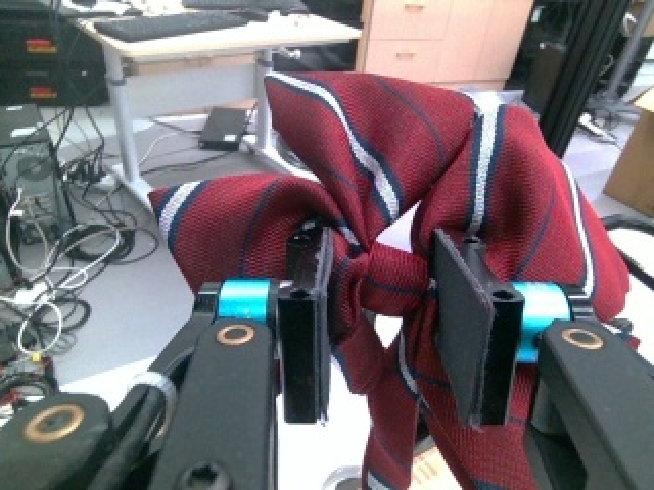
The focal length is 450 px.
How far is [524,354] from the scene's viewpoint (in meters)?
0.077

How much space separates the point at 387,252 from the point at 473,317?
0.109ft

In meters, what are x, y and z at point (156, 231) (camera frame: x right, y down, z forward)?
(-0.593, -0.046, 1.560)

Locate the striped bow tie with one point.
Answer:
[387,174]

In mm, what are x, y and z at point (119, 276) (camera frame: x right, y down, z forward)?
(-631, 96, 1366)

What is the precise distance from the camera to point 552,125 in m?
1.301

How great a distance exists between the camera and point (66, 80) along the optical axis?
7.291 ft

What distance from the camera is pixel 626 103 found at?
10.663ft

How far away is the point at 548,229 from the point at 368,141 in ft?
0.149

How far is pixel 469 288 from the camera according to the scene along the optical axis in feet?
0.264

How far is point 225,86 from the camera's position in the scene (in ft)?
5.835

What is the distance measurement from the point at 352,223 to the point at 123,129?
5.470 feet

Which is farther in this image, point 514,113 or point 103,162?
point 103,162

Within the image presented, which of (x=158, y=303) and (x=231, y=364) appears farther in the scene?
(x=158, y=303)

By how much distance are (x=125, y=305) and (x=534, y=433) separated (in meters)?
1.359

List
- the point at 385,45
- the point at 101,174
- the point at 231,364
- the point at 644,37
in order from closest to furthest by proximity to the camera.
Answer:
the point at 231,364 < the point at 101,174 < the point at 385,45 < the point at 644,37

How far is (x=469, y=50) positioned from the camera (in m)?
3.089

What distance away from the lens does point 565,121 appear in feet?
4.193
